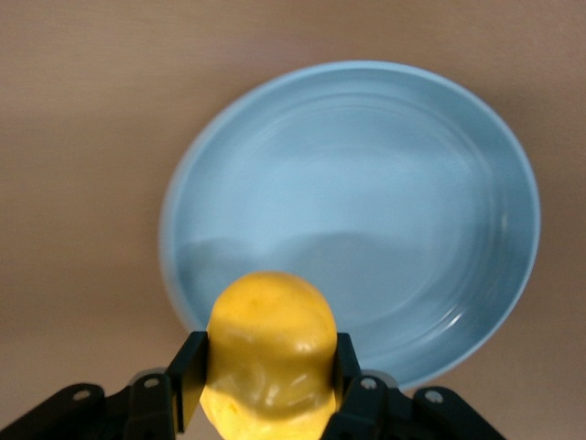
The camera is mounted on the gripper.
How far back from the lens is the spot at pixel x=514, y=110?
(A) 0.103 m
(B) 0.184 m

(B) 0.184 m

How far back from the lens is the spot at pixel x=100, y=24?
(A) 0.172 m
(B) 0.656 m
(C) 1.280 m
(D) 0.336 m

(A) 0.172 m

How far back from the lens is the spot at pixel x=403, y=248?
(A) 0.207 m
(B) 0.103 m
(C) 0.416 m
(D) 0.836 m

(A) 0.207 m

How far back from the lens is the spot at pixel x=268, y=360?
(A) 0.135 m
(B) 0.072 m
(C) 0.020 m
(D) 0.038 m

(A) 0.135 m

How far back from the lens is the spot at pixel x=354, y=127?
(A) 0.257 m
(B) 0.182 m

(B) 0.182 m

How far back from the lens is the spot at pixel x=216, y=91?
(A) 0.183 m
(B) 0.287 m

(A) 0.183 m

